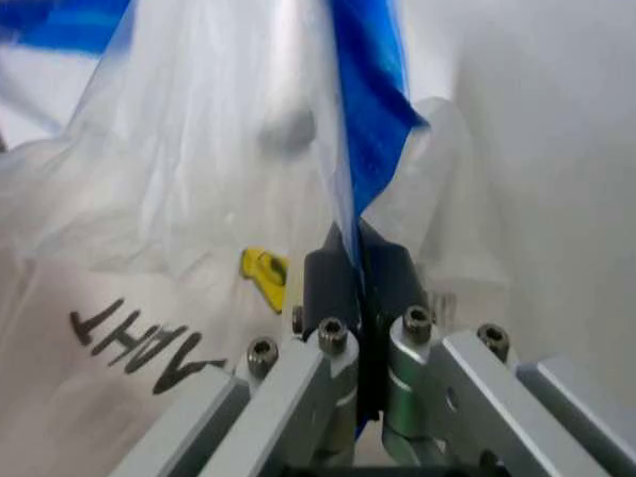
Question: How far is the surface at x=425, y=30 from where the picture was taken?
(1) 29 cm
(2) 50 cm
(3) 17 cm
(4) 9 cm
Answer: 1

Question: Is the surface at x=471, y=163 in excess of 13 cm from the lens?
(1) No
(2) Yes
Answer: 2

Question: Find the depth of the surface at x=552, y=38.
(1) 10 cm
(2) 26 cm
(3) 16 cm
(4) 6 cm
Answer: 2

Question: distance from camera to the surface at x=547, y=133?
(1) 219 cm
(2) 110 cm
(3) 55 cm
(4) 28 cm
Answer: 4

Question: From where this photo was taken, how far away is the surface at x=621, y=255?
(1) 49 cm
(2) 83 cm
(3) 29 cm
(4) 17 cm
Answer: 3

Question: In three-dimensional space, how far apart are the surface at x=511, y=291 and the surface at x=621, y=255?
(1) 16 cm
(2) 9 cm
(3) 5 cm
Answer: 2

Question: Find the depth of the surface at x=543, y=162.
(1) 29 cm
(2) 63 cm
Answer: 1

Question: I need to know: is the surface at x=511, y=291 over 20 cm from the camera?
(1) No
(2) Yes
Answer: 2

